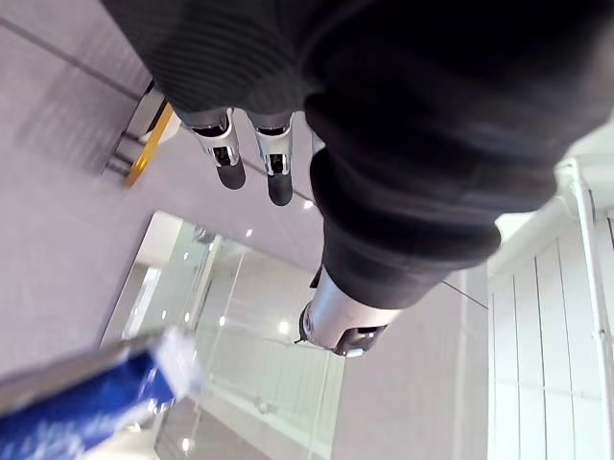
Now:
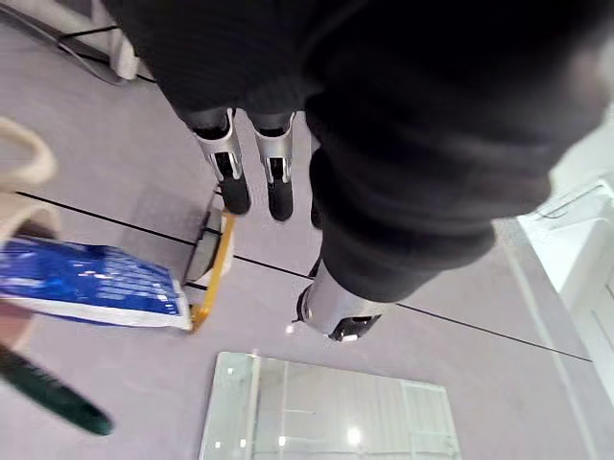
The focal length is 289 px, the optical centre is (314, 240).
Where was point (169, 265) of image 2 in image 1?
[112, 113]
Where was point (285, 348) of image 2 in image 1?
[220, 226]
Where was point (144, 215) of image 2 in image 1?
[92, 54]
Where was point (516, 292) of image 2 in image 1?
hidden
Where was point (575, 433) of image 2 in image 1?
[450, 355]
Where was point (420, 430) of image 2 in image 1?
hidden
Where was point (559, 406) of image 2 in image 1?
[446, 334]
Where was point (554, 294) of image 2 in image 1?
hidden
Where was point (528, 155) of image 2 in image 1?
on the gripper
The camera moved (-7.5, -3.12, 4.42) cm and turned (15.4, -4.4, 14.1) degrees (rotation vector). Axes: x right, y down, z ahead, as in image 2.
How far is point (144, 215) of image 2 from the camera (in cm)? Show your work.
Same point in image 1: (92, 54)
Lens distortion: small
With the camera's turn undone = (92, 54) rotated by (-15.4, 4.4, -14.1) degrees = (120, 202)
Disparity in x = 120 - 144 = -24 px
Pixels from centre = 120 - 314 = -194 px
Depth = (focal length × move right - pixels from centre × move ahead) / disparity = (289 × (-7.5) - (-194) × 4.42) / (-24) = (-2167.5 - (-857.48)) / (-24) = -1310.02 / (-24) = 54.6 cm
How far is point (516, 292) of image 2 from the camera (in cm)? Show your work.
Same point in image 1: hidden, so can't triangulate
Depth ≈ 104.2 cm
